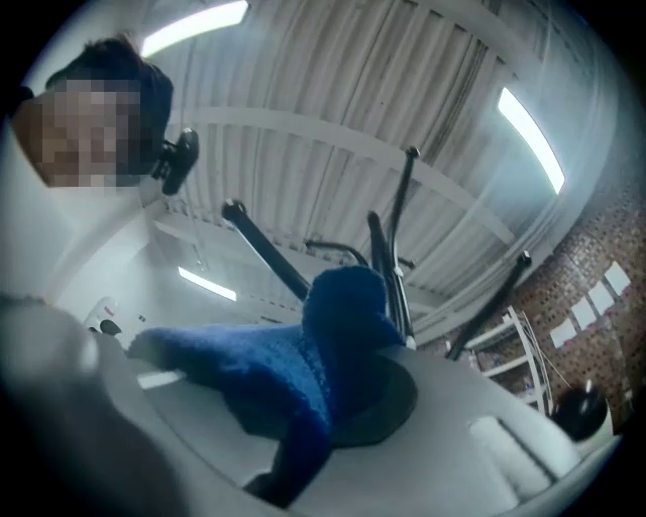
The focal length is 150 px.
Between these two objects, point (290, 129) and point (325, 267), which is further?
point (325, 267)

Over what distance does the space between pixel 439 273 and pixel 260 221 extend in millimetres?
2803

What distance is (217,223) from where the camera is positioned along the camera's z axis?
2065 millimetres

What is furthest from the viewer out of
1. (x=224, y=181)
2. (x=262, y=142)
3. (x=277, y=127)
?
(x=224, y=181)

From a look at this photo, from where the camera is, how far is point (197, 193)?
68.28 inches

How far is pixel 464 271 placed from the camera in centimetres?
200.2

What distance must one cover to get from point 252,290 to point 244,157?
105.71 inches

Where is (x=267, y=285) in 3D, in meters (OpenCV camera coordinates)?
(-1.170, 0.613, 2.932)

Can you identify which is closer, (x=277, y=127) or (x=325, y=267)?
(x=277, y=127)

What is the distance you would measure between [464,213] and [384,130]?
132.8cm

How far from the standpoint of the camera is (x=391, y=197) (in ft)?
4.931

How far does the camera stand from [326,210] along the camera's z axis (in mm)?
1725

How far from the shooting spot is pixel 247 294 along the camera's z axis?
3.357 meters

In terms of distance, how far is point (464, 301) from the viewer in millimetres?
1926

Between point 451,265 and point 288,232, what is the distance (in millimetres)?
2485

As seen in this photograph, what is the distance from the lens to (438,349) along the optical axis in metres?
2.217

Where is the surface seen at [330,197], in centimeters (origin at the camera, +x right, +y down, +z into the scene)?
(4.7, -62.7, 161.1)
